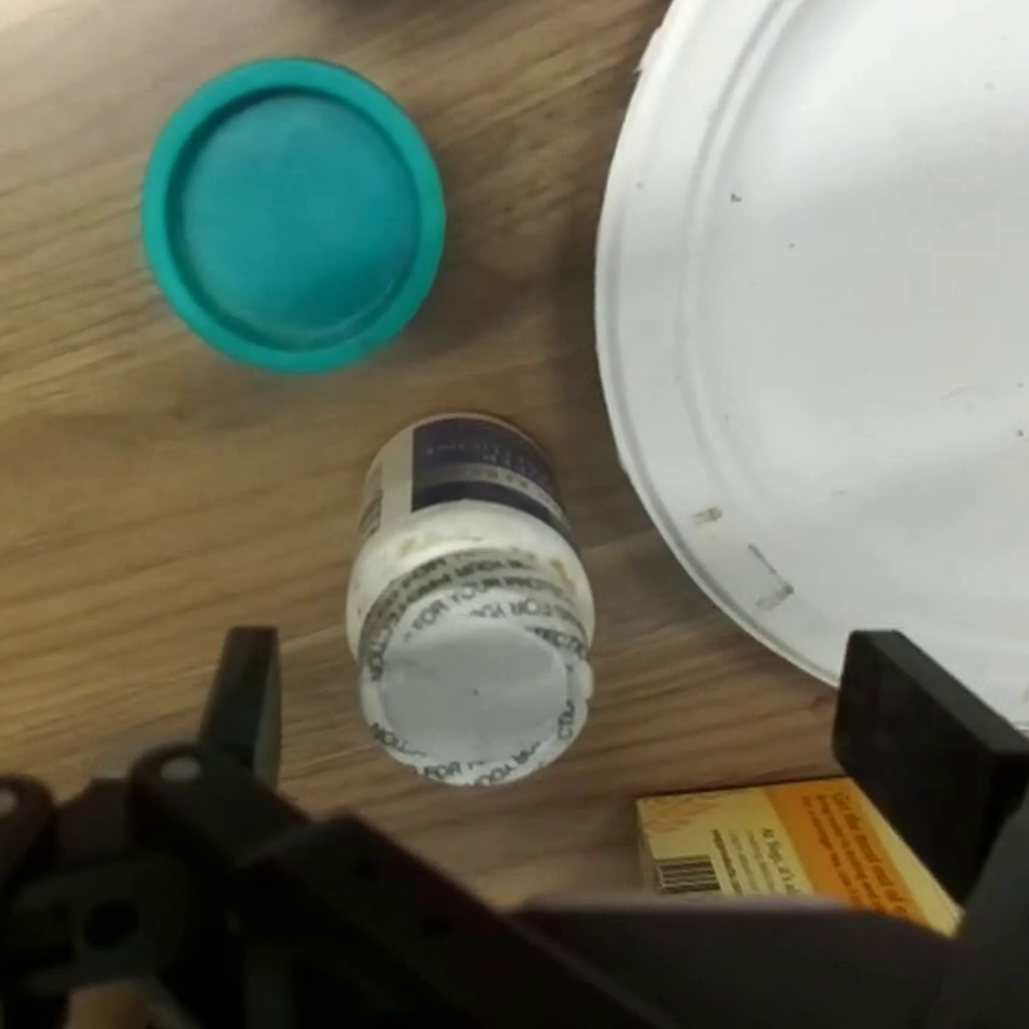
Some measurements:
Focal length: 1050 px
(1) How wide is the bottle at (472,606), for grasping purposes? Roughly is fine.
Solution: 43 millimeters
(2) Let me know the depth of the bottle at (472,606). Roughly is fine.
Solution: 169 millimeters
